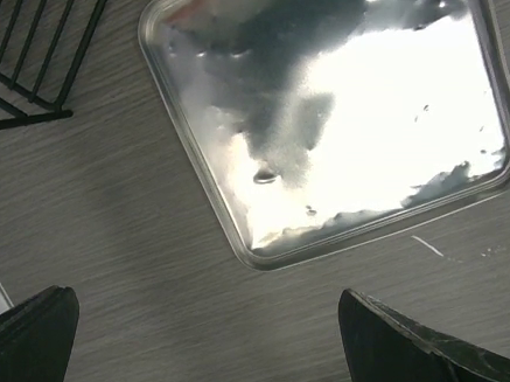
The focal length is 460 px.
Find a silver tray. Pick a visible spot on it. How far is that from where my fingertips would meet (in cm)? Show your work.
Where the fingertips would meet: at (206, 294), depth ≈ 14.9 cm
Silver tray: at (344, 107), depth ≈ 27.7 cm
Ahead = object depth - fingertip depth = 27.7 - 14.9 = 12.8 cm
Right of the fingertips ≈ 8.1 cm
Down from the fingertips ≈ -9.7 cm
Straight-line distance = √(ahead² + right² + down²) = √(12.8² + 8.1² + (-9.7)²) = 18.0 cm
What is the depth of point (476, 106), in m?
0.263
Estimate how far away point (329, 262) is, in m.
0.313
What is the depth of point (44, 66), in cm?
29.5
